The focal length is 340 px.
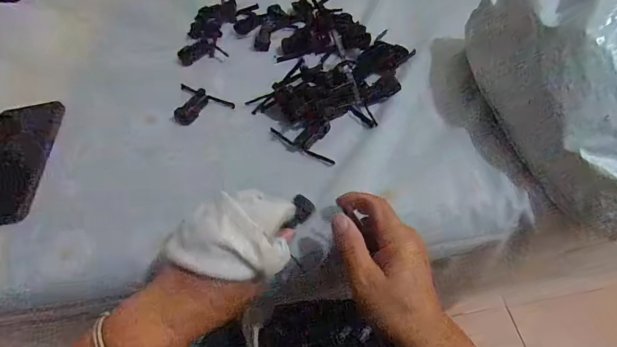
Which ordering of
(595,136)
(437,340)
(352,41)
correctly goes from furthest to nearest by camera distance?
1. (352,41)
2. (595,136)
3. (437,340)

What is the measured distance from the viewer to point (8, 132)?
0.404 m

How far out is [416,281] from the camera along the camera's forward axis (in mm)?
248

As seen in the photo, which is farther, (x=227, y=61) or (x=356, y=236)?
(x=227, y=61)

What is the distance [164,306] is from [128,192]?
0.511ft

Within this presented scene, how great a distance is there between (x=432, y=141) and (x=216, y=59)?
0.303 meters

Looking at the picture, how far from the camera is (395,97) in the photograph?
404mm

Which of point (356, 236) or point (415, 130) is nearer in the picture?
point (356, 236)

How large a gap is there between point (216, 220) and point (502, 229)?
267 millimetres

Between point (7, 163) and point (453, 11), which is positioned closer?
point (7, 163)

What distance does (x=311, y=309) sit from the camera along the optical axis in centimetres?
28.6

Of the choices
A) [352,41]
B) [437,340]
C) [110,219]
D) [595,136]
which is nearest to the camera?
[437,340]

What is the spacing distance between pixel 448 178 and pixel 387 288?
0.143m

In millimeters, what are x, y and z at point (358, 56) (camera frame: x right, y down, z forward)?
(63, -146, 430)

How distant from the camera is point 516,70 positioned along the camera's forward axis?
0.336 metres

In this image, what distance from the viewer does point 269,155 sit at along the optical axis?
1.228 feet

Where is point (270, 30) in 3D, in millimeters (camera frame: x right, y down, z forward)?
(-54, -203, 489)

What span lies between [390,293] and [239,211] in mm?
126

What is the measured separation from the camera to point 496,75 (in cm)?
35.7

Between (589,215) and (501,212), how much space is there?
67mm

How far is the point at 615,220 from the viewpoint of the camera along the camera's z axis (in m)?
0.282

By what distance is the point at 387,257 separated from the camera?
0.843ft

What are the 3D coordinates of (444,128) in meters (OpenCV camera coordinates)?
(0.148, -0.049, 0.373)
